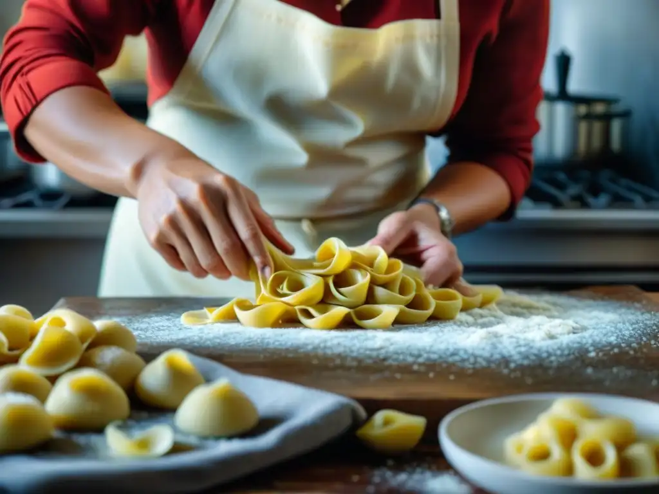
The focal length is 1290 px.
Give me the depth of the metal pot at pixel x=569, y=121. Answer: 2.3 meters
How much distance separates the camera from the pasta scrap at pixel x=392, y=431? Answer: 1.0 meters
Based on this photo, what's the distance between the metal pot at pixel x=569, y=121 and the pasta scrap at pixel x=392, y=431? Answer: 1.4 meters
Farther one, the surface at x=559, y=371 or the wristwatch? Answer: the wristwatch
Identify whichever of the surface at x=472, y=393 and the surface at x=569, y=171 lies farther from the camera. Answer: the surface at x=569, y=171
depth from camera for the surface at x=148, y=276 Answer: 1.7 meters
Next, the distance between the wristwatch at pixel x=440, y=213 and the surface at x=559, y=371. Answer: 0.4 meters
What distance separates the surface at x=472, y=393 from the surface at x=148, y=276? Answer: 0.6 meters
